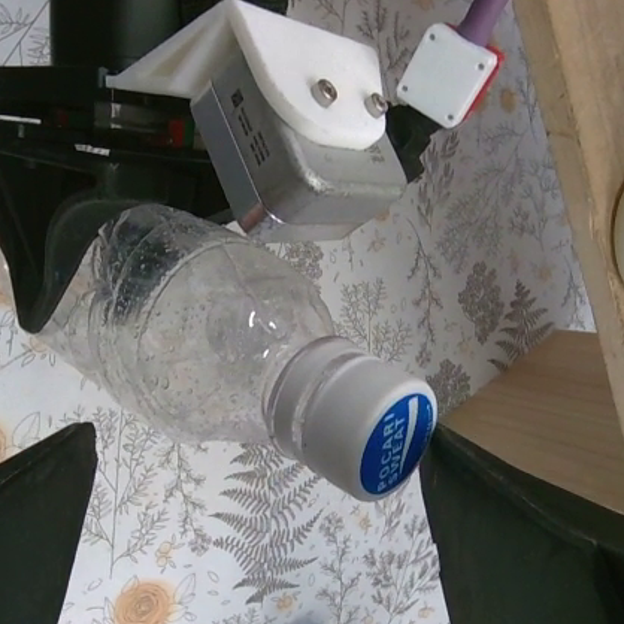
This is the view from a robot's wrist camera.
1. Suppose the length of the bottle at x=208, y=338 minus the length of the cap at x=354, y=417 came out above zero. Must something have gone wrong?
No.
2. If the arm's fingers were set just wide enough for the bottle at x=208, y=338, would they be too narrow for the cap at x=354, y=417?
No.
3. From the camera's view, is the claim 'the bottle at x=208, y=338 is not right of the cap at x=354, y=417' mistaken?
No.
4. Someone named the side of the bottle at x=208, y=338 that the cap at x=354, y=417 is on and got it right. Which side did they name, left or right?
Right.
